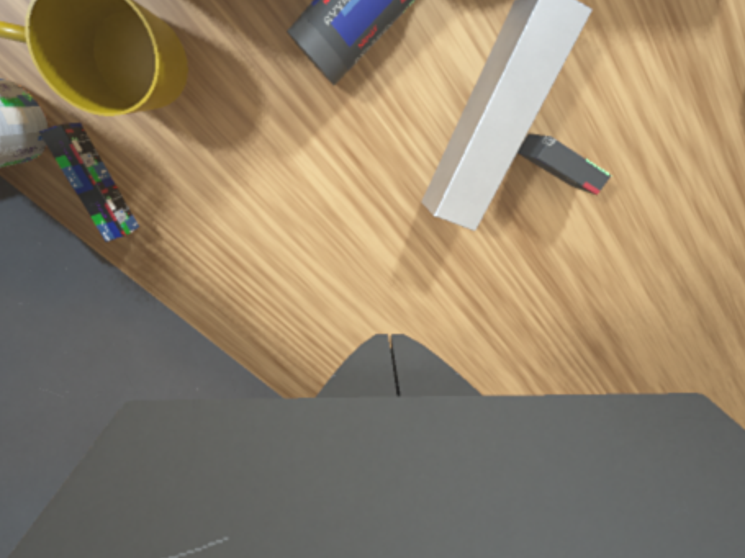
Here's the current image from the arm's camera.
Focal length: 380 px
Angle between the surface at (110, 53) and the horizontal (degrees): 0
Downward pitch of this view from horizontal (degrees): 64
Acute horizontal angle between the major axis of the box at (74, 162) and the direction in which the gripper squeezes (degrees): 74
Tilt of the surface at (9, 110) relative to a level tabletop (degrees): 90
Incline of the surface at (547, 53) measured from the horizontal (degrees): 0
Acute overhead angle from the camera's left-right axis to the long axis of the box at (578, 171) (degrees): 29
